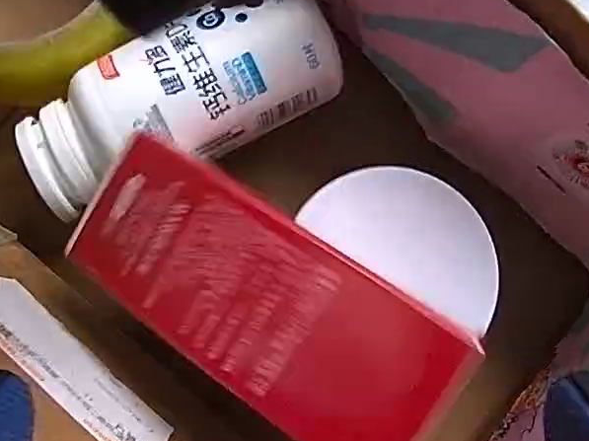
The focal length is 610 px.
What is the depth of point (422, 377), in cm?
12.7
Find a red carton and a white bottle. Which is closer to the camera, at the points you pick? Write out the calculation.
Red carton: pixel (274, 314), depth ≈ 13.6 cm
White bottle: pixel (220, 77), depth ≈ 17.5 cm
Depths: 13.6 < 17.5
Answer: red carton
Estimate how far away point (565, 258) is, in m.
0.218
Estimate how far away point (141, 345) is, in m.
0.203
